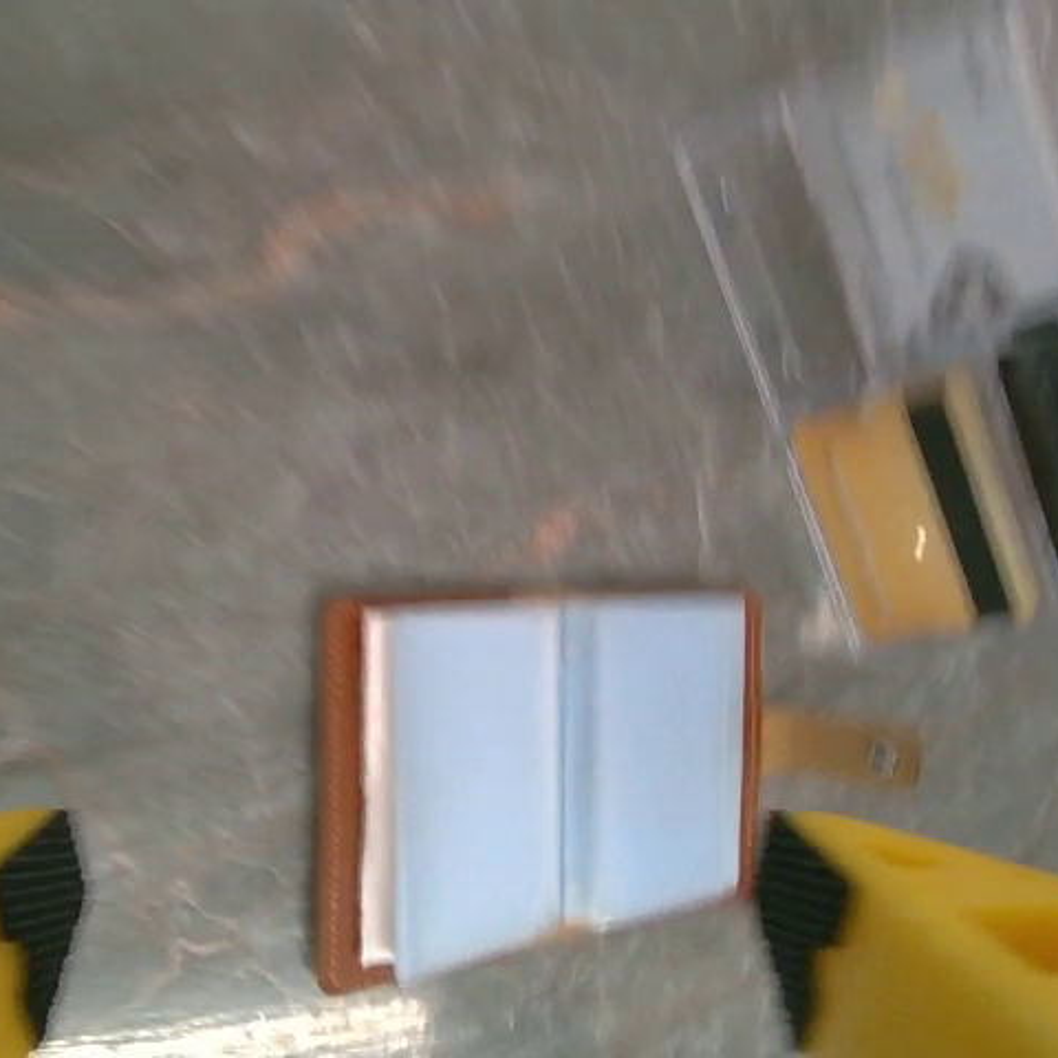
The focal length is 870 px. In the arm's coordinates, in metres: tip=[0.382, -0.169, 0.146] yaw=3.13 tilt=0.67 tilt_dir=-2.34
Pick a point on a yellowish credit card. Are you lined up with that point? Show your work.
Yellowish credit card: at (911, 508)
Spot straight below the gripper: (160, 685)
Error right in the image ~ 0.236 m
Error up in the image ~ 0.043 m
Image right, in the arm's axes = (cos(yaw), sin(yaw)) = (cos(3.13), sin(3.13)) = (-1.000, 0.012)
Image up, in the arm's axes = (-sin(yaw), cos(yaw)) = (-0.012, -1.000)
Move = error right * image right + error up * image up = 0.236 * (-1.000, 0.012) + 0.043 * (-0.012, -1.000) = (-0.237, -0.040) m
Goal = tip + move = (0.382, -0.169) + (-0.237, -0.040) = (0.145, -0.209) m
Length of the move = sqrt((-0.237)**2 + (-0.040)**2) = 0.240 m
Lined up (within 0.02 m)? 0.240 >= 0.02, so no
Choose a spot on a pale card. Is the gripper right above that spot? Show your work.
Pale card: at (946, 168)
Spot straight below the gripper: (160, 685)
Error right in the image ~ 0.217 m
Error up in the image ~ 0.143 m
Image right, in the arm's axes = (cos(yaw), sin(yaw)) = (cos(3.13), sin(3.13)) = (-1.000, 0.012)
Image up, in the arm's axes = (-sin(yaw), cos(yaw)) = (-0.012, -1.000)
Move = error right * image right + error up * image up = 0.217 * (-1.000, 0.012) + 0.143 * (-0.012, -1.000) = (-0.219, -0.140) m
Goal = tip + move = (0.382, -0.169) + (-0.219, -0.140) = (0.163, -0.309) m
Length of the move = sqrt((-0.219)**2 + (-0.140)**2) = 0.260 m
Lined up (within 0.02 m)? 0.260 >= 0.02, so no
